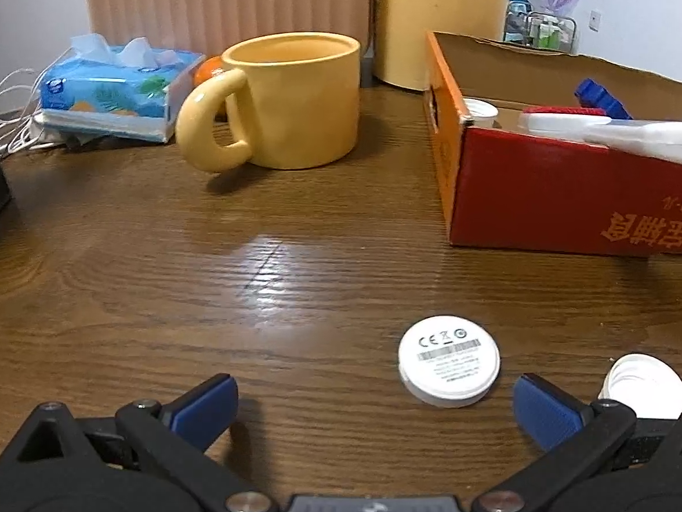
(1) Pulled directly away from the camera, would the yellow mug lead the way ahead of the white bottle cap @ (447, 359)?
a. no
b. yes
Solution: b
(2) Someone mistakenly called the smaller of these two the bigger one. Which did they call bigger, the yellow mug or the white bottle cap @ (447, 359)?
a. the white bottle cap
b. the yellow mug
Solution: a
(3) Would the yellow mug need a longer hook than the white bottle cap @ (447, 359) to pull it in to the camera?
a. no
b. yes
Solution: b
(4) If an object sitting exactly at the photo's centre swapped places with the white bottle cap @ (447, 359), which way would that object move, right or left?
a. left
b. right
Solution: b
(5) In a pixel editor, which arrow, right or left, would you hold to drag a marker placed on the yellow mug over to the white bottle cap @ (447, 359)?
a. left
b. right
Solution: b
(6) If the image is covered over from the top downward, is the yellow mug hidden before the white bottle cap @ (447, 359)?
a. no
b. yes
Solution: b
